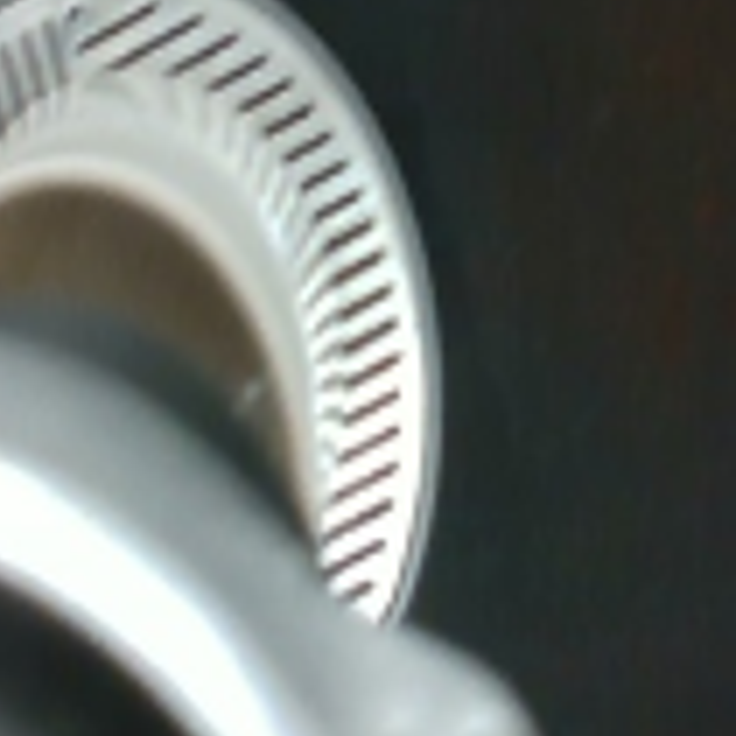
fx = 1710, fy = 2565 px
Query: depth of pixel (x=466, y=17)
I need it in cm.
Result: About 43.5 centimetres.
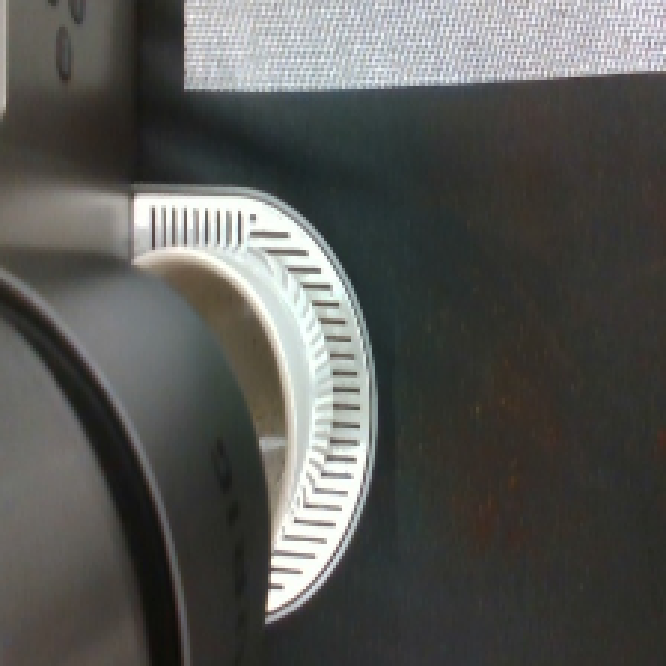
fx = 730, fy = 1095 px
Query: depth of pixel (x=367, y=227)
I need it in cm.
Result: About 38.6 centimetres.
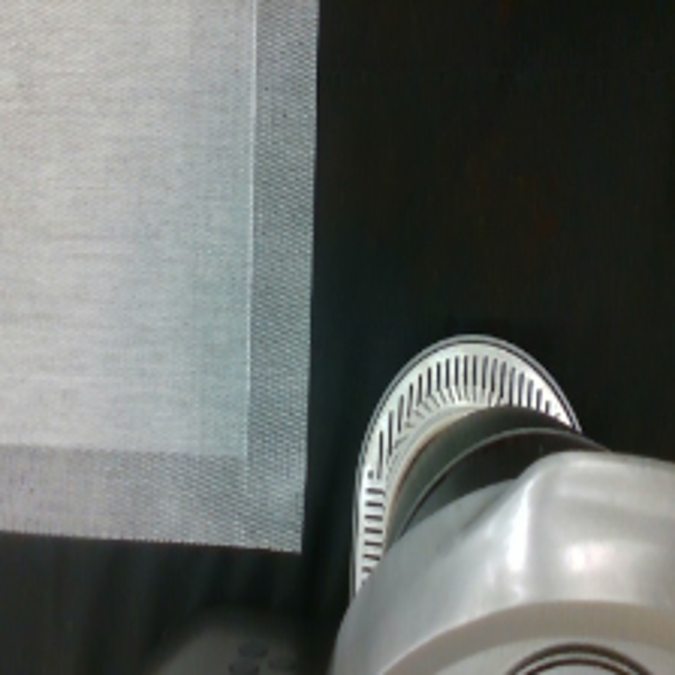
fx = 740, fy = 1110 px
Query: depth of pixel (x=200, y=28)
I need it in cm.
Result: About 50.6 centimetres.
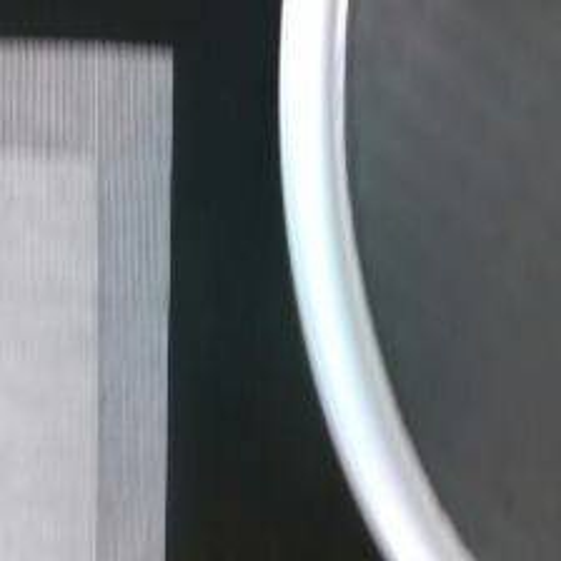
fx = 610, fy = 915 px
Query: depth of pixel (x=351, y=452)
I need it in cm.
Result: About 17.6 centimetres.
